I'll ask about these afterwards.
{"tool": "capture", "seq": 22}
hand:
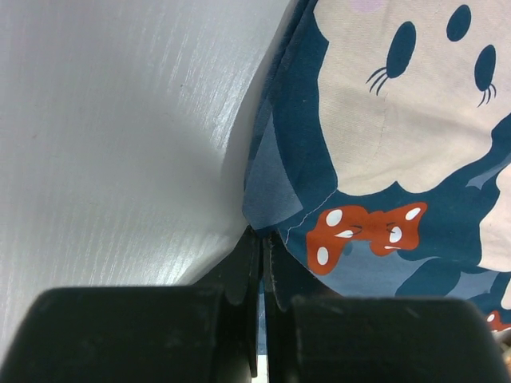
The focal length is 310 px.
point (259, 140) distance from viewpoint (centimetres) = 12
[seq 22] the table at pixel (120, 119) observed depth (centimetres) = 10
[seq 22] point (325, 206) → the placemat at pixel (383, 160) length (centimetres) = 3
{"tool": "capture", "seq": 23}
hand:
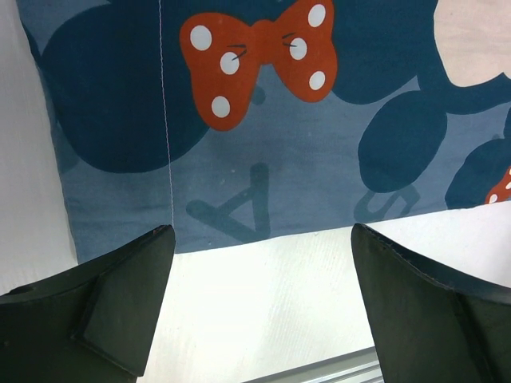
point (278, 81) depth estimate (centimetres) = 15
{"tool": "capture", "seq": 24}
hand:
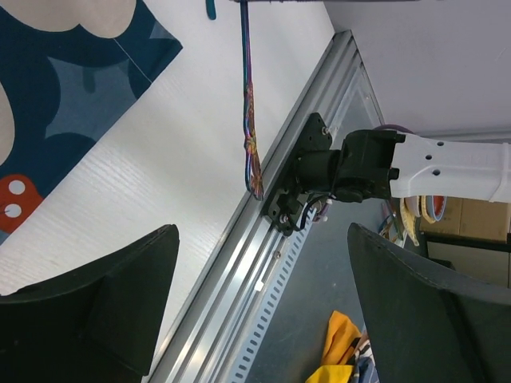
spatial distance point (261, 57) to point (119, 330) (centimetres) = 39
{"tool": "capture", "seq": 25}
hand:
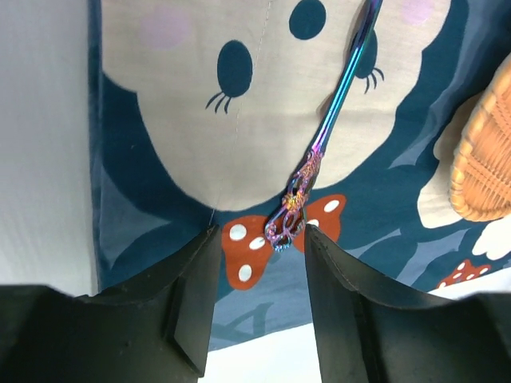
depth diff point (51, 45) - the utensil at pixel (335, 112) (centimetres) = -5
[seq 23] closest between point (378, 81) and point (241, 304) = point (378, 81)
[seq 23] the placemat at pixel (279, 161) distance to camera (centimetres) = 18
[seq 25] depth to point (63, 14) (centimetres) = 8
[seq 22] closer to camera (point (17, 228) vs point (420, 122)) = point (17, 228)
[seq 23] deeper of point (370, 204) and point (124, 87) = point (370, 204)
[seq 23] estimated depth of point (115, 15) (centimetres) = 12
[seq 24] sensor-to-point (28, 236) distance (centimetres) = 23
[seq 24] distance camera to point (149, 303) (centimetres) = 11
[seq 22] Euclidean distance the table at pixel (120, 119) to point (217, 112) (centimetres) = 3
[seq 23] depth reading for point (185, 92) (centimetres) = 14
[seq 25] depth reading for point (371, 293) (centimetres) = 7
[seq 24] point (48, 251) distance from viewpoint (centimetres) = 24
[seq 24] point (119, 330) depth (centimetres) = 9
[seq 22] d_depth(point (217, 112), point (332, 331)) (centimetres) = 8
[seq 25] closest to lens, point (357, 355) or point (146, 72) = point (357, 355)
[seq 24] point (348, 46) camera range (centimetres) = 59
